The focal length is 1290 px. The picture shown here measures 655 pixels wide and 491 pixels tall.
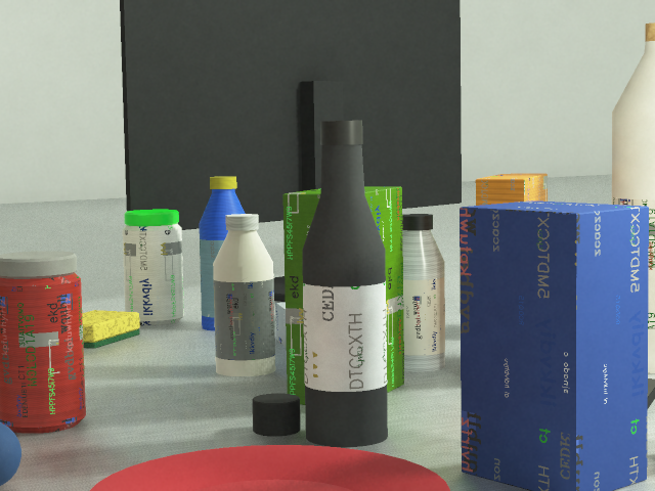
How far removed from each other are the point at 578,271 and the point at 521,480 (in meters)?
0.14

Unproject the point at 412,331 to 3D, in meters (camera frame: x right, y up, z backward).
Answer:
(0.078, -0.079, -1.183)

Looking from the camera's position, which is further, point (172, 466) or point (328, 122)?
point (328, 122)

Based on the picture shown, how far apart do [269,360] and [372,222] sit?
0.30m

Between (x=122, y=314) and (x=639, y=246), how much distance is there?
72.4 centimetres

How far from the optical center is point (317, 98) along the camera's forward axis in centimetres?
169.5

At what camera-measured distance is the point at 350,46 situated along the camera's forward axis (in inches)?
69.73

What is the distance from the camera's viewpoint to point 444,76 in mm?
1917

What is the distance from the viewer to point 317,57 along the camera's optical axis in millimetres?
1728

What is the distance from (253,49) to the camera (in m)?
1.65

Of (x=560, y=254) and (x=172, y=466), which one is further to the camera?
(x=172, y=466)

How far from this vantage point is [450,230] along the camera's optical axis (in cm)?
259.8

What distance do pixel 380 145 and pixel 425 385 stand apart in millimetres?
746

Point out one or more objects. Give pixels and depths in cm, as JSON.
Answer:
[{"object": "bottle", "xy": [423, 296], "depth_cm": 117.9}]

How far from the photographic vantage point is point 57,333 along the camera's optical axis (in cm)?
96.7

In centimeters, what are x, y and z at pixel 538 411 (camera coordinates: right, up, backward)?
(13.0, -10.2, -79.8)

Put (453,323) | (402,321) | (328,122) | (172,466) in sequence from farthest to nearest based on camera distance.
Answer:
(453,323) → (402,321) → (328,122) → (172,466)

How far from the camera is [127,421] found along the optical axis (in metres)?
1.01
